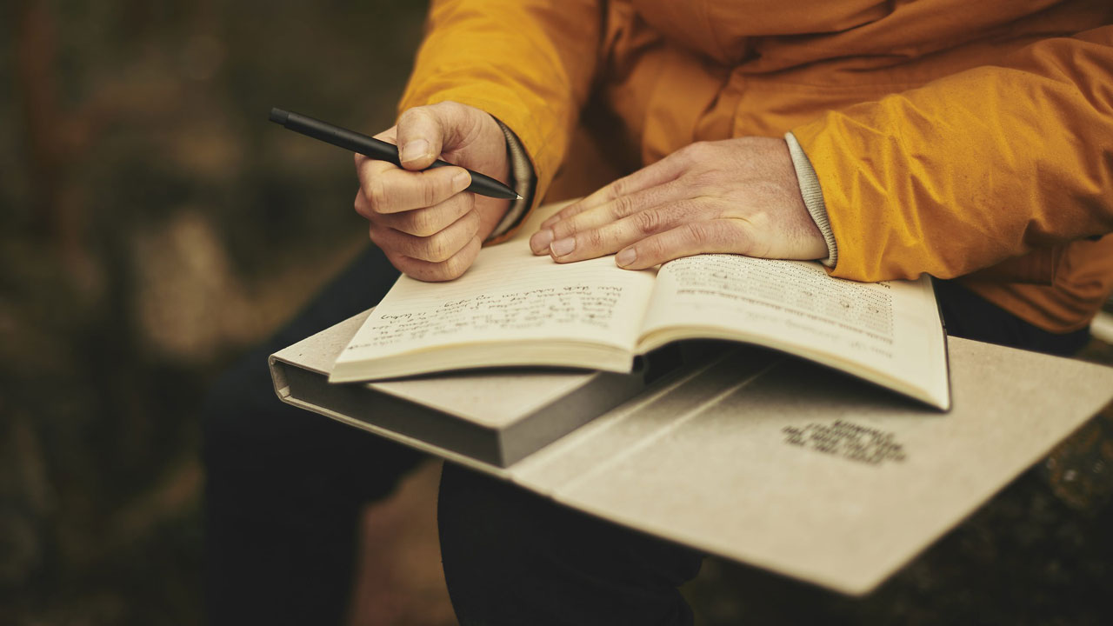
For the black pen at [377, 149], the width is 1.0 centimeters.
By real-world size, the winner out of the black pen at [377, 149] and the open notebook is the open notebook.
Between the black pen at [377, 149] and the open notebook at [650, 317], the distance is 17.8 centimeters.
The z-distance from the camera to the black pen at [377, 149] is 46.0 centimeters.
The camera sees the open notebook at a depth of 38.3 centimeters.
